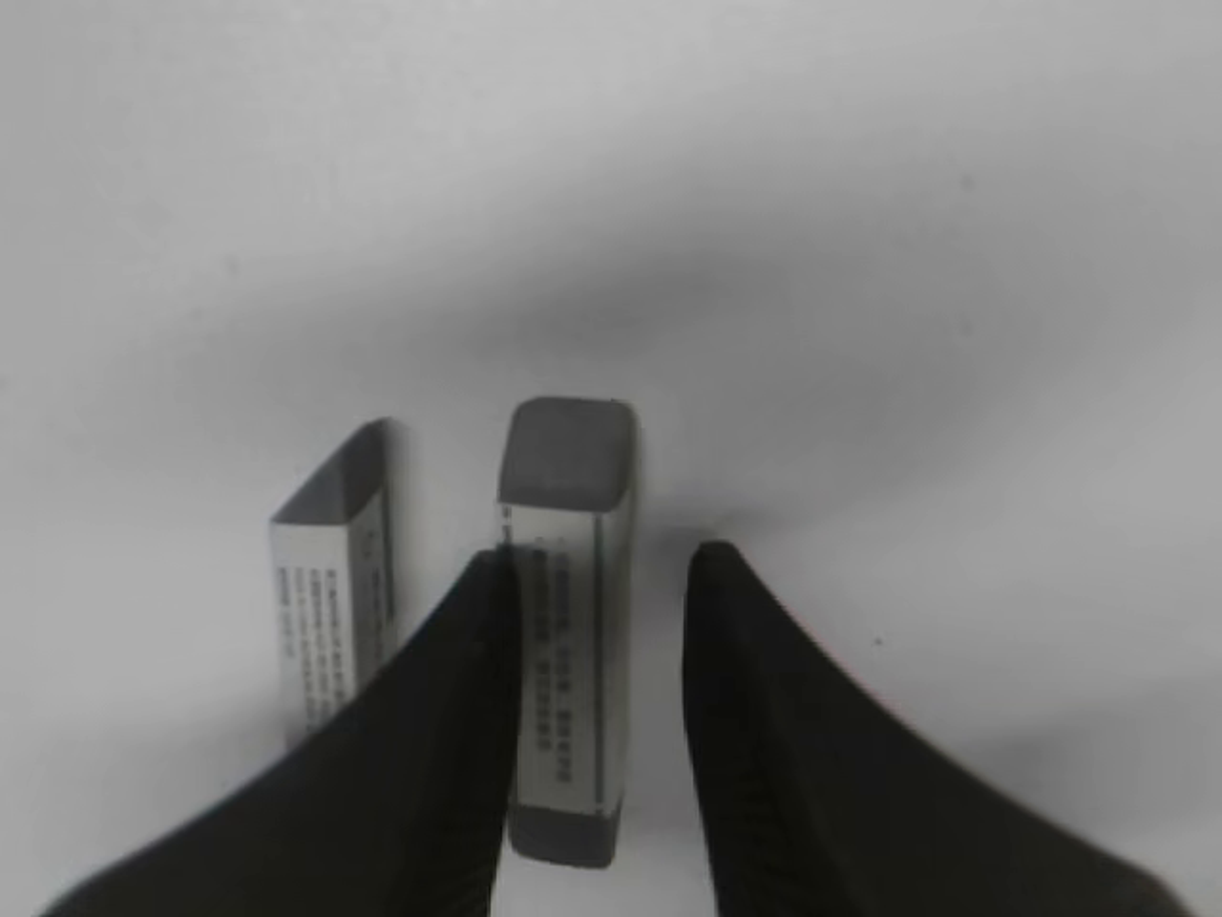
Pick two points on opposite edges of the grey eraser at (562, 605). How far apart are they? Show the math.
Actual size ≈ 6.7 cm
Endpoints: (550, 863), (573, 397)
Size in the image = √((573 - 550)² + (863 - 397)²) = 467 px
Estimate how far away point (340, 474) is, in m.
0.115
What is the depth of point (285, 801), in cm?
6.9
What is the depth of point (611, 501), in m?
0.117
